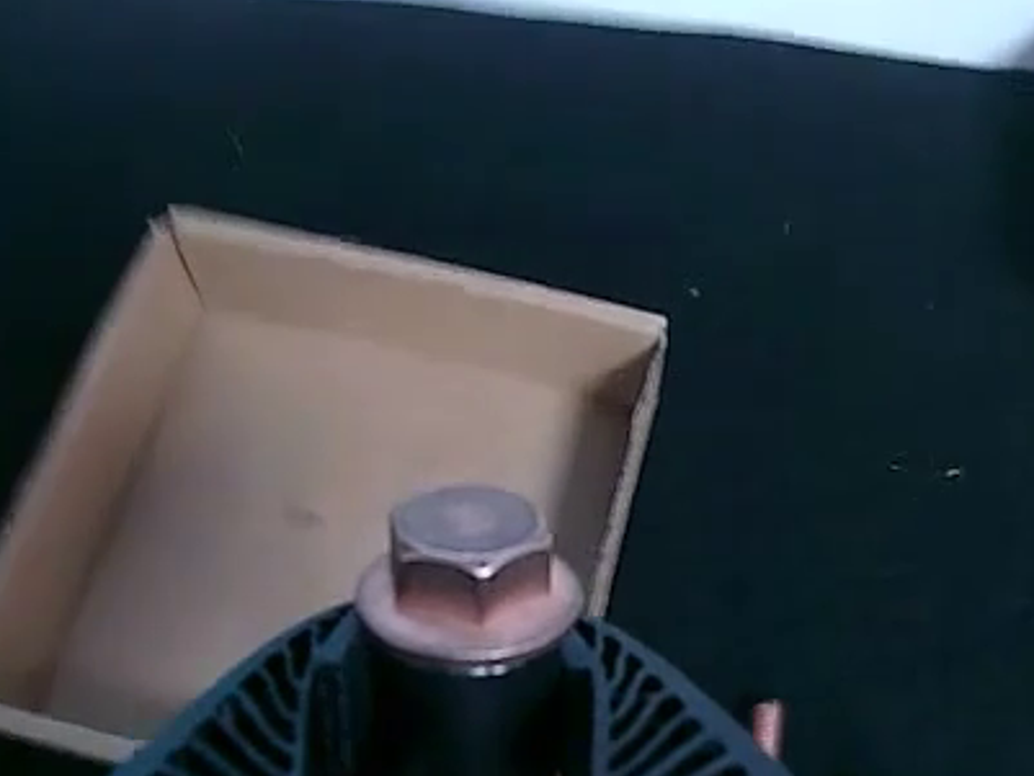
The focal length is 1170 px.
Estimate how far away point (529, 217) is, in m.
0.402
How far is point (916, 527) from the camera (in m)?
0.343
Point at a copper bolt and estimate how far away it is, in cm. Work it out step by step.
Location: (473, 591)
Edges: (390, 542), (570, 625)
Apparent size = sqrt((570 - 390)^2 + (625 - 542)^2) = 198 px
Physical size: about 2.0 cm
Depth = focal length * physical size / apparent size = 1170 * 2.0 / 198 = 11.8 cm
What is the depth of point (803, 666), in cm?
32.6
